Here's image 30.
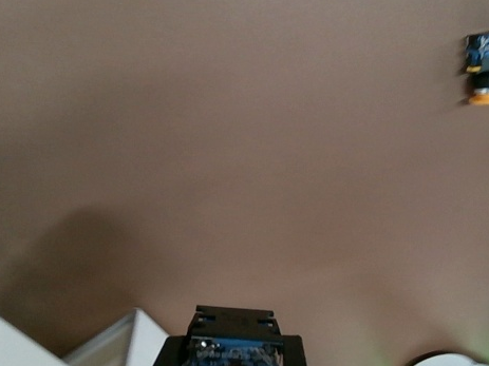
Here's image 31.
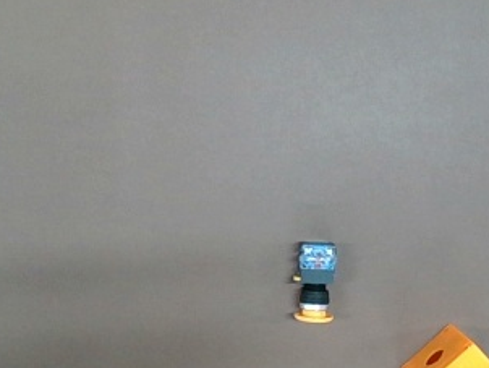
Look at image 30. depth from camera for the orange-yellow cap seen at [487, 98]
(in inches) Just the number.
18.2

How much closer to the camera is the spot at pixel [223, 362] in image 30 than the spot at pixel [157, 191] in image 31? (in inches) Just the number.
19.3

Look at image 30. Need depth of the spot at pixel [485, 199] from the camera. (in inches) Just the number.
21.4

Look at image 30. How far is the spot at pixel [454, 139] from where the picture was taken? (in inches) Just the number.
19.9

